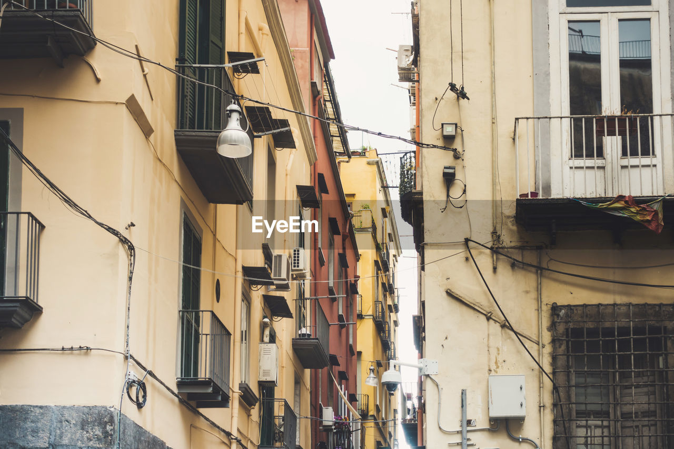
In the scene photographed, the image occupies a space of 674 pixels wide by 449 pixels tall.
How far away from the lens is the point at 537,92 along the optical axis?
1406 cm

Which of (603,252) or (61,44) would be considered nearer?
(61,44)

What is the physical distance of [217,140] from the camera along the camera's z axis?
13297 millimetres

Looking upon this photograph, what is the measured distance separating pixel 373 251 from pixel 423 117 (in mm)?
28831

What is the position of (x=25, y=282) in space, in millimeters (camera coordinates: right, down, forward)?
(-3243, 608, 10383)

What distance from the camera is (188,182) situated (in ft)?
46.8

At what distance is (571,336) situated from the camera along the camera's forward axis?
13445mm

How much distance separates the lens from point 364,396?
126 ft

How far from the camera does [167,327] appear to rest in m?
12.8

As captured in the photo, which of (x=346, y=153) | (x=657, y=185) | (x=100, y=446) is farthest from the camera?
(x=346, y=153)

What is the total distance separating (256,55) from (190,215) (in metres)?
5.79

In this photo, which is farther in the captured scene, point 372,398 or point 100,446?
point 372,398

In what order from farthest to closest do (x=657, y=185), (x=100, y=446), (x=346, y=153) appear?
(x=346, y=153)
(x=657, y=185)
(x=100, y=446)

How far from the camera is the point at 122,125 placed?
1116 centimetres

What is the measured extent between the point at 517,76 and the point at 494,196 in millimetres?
1780

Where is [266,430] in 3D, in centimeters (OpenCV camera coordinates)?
(-141, 410, 1984)

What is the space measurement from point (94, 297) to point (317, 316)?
1431cm

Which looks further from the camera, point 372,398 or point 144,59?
point 372,398

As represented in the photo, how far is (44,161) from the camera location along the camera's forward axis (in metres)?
10.9

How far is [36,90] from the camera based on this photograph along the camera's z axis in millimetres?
11117

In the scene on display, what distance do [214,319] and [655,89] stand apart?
6.88 metres

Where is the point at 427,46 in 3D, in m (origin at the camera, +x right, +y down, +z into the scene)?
(1.31, -2.58, 14.43)

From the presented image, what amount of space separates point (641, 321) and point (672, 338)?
0.45 meters
